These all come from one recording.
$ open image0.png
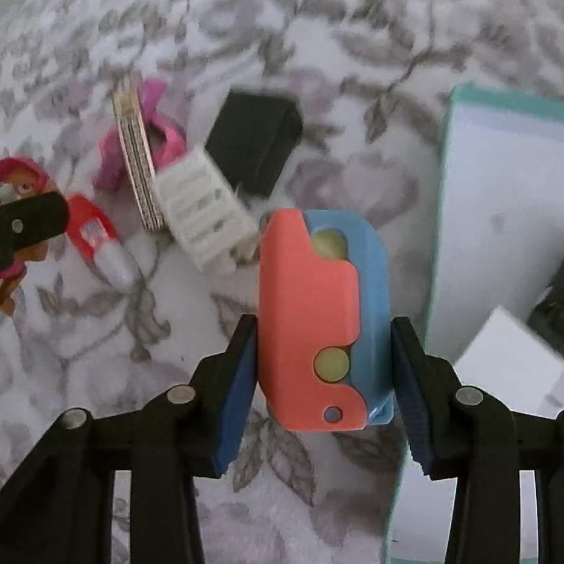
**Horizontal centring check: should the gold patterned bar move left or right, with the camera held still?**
right

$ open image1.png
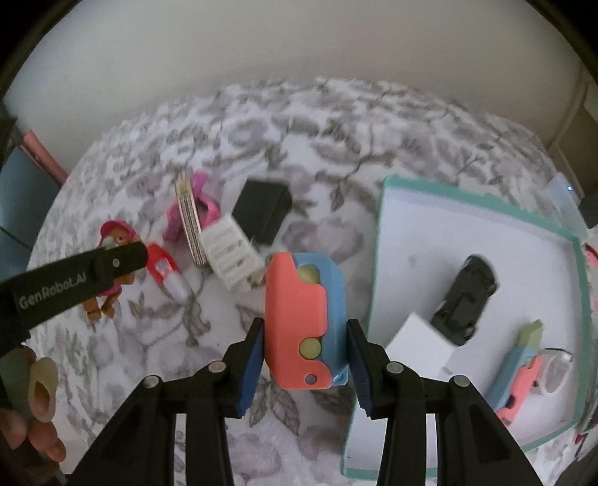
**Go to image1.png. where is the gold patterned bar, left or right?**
left

